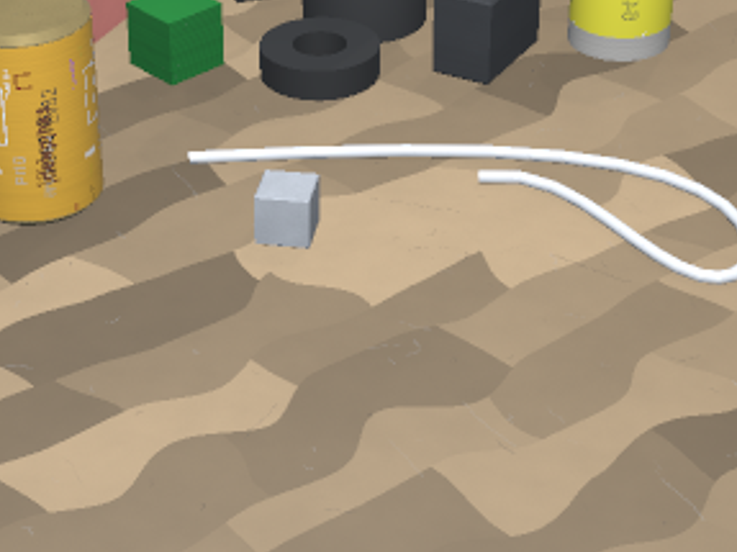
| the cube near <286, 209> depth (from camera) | 1.076 metres |
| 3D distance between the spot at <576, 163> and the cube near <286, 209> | 0.175 metres |
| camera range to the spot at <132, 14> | 1.241 metres |
